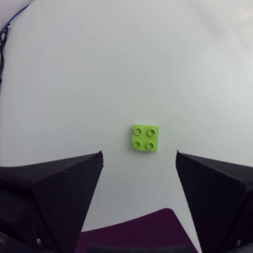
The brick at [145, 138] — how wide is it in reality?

3.4 cm

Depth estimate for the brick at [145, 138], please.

20.2 cm

